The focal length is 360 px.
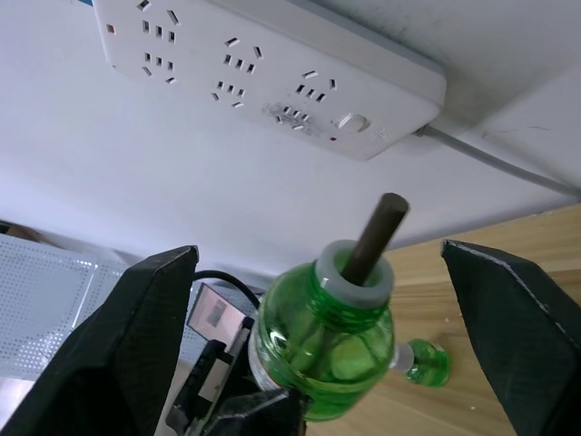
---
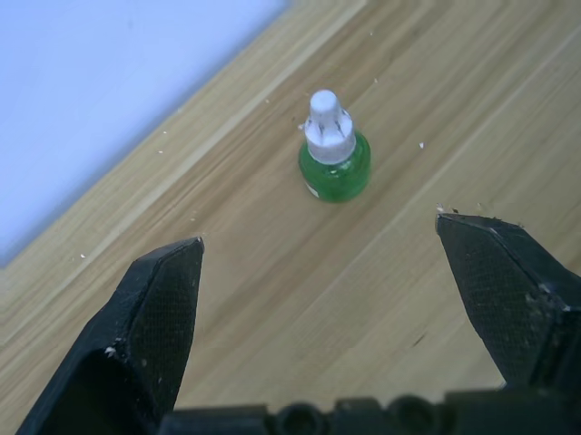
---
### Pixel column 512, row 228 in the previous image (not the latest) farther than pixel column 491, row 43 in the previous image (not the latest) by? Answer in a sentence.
From the viewpoint, pixel column 512, row 228 in the previous image (not the latest) is farther than pixel column 491, row 43 in the previous image (not the latest) by approximately 13.8 cm.

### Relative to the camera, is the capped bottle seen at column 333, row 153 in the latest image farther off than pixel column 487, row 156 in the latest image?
Nope

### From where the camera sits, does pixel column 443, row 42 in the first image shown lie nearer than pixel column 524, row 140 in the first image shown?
Yep

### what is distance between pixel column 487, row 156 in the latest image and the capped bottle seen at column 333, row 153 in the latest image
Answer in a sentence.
The 3D distance between pixel column 487, row 156 in the latest image and the capped bottle seen at column 333, row 153 in the latest image comes to 11.3 cm.

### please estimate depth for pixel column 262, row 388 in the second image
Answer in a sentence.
Pixel column 262, row 388 in the second image sits 21.1 cm from the camera.

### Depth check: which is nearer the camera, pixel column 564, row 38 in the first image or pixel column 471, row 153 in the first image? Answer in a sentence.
Of pixel column 564, row 38 in the first image and pixel column 471, row 153 in the first image, the shallower in depth is pixel column 564, row 38 in the first image.

